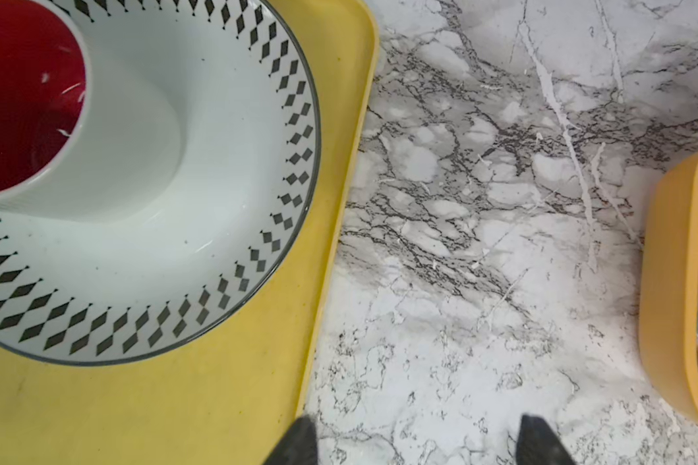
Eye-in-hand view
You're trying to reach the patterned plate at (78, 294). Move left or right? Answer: left
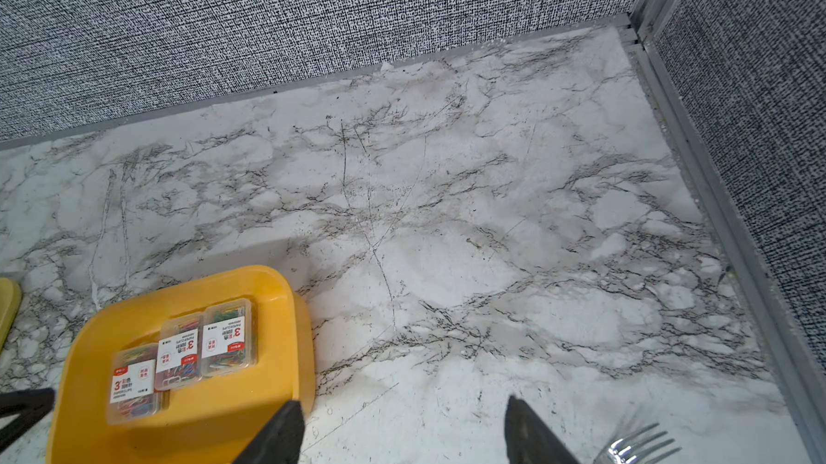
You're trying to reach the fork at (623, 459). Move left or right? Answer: right
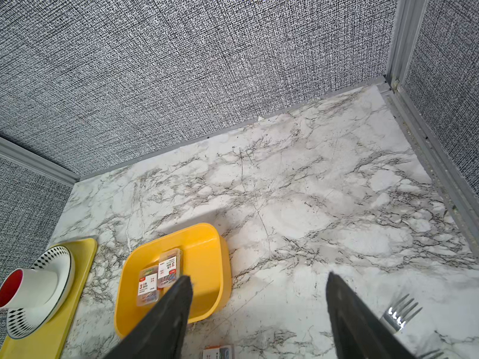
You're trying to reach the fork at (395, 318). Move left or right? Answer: right
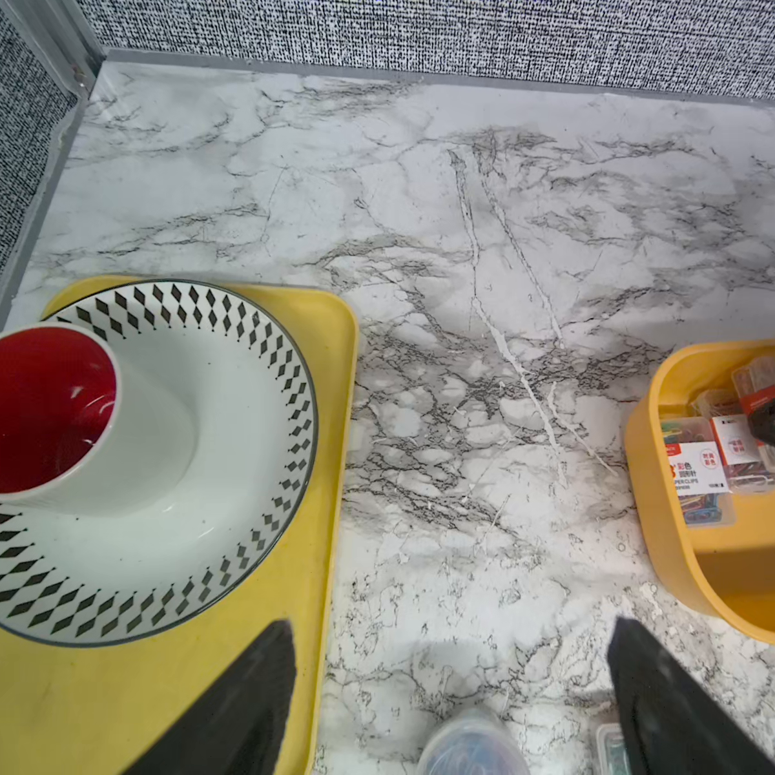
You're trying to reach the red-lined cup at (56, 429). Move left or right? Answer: left
